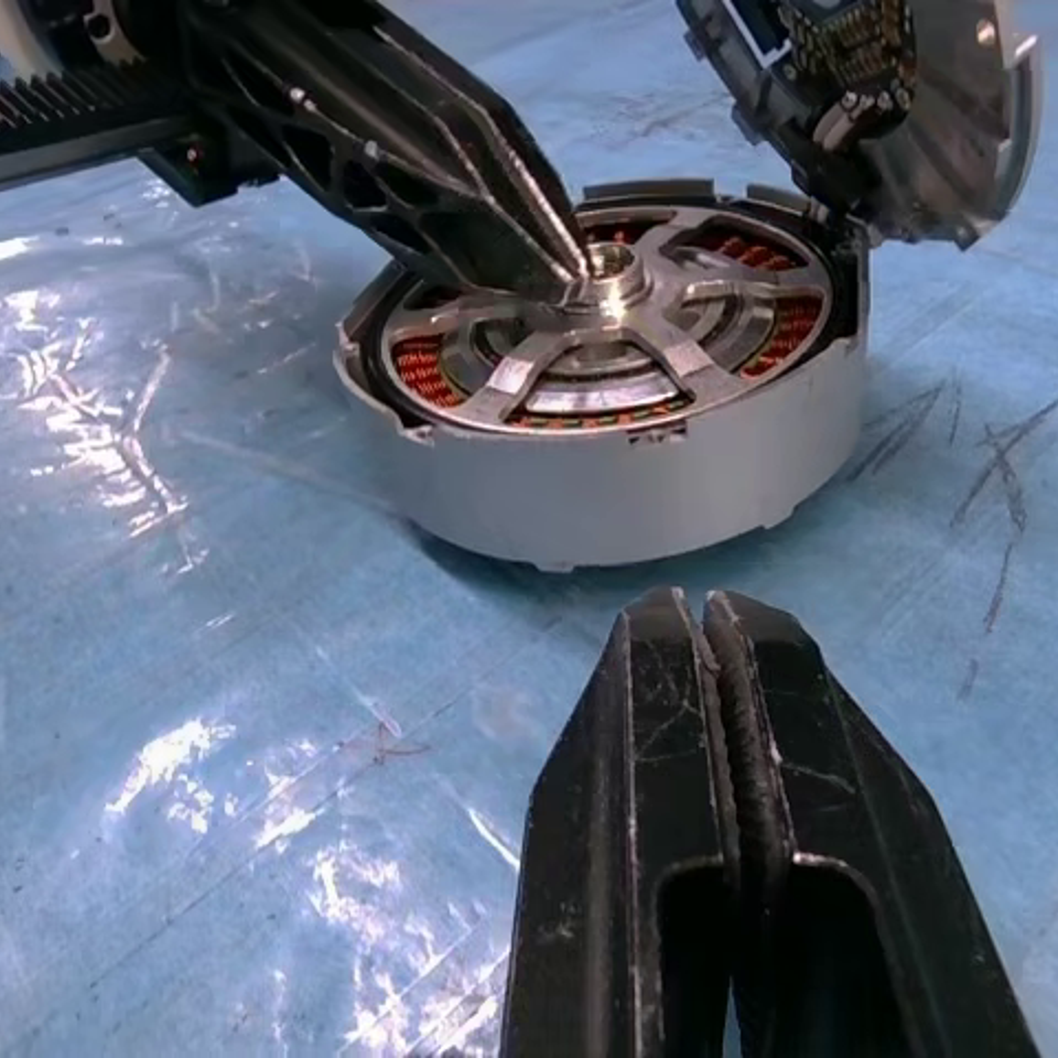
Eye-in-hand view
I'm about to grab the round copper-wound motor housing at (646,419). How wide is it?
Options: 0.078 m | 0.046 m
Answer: 0.078 m
